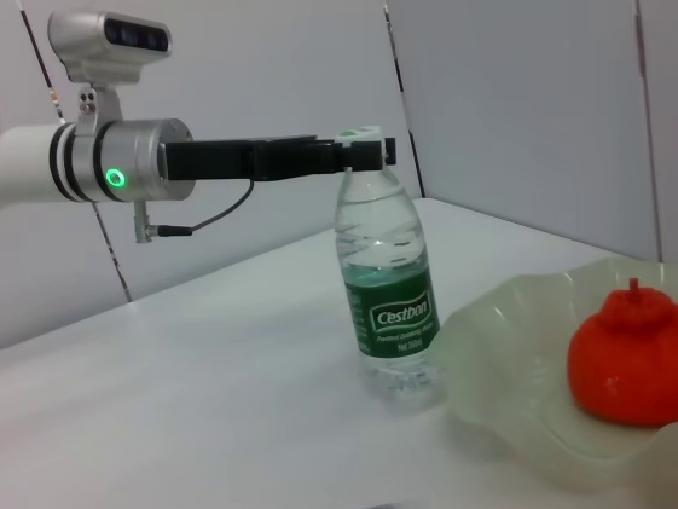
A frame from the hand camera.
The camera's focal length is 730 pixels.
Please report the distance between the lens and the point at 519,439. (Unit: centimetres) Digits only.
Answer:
40.1
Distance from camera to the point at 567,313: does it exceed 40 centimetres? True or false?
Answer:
true
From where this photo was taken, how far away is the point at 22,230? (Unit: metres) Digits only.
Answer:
0.810
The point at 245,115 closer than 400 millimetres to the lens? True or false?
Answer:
false
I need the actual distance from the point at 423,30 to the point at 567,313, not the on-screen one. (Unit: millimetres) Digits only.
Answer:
443
